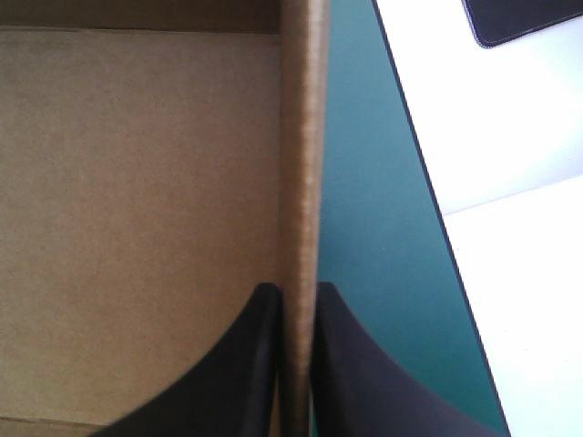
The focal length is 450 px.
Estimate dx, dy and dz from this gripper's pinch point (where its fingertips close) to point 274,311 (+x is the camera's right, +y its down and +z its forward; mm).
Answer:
(-5, -6, -21)

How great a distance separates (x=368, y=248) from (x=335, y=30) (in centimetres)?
11.8

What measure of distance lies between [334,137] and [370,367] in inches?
6.84

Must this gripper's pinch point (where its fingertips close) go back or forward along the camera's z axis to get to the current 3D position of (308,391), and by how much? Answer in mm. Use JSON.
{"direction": "back", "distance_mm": 26}

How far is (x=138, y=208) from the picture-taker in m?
0.169

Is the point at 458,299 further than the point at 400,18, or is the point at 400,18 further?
the point at 400,18

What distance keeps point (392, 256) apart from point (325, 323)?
6.12 inches

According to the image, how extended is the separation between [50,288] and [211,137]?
9.1 centimetres

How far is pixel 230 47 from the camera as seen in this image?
154mm

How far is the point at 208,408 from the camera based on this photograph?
0.065m

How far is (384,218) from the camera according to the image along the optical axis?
0.799 ft

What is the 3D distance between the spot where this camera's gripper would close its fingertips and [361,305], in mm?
130

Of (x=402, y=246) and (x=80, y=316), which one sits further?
(x=402, y=246)

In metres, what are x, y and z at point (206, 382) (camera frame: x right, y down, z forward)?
(-0.014, 0.030, 0.074)

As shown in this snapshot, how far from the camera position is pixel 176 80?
0.157 meters

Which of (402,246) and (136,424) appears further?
(402,246)

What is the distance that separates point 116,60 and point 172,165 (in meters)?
0.040

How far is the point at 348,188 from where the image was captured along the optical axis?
241 millimetres

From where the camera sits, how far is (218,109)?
159 millimetres

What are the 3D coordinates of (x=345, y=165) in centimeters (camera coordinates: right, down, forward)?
(3.0, -1.7, 24.2)

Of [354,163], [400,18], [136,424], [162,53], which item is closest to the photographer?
[136,424]

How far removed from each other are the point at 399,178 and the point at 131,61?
148mm

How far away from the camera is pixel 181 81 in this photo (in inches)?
6.20

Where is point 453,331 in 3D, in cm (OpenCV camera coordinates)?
(8.9, 7.4, 24.7)

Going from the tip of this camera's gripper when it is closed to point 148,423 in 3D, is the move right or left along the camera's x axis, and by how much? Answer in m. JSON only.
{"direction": "left", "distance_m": 0.020}

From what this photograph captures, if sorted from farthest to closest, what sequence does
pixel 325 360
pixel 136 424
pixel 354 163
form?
1. pixel 354 163
2. pixel 325 360
3. pixel 136 424

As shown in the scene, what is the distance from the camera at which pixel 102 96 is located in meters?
0.160
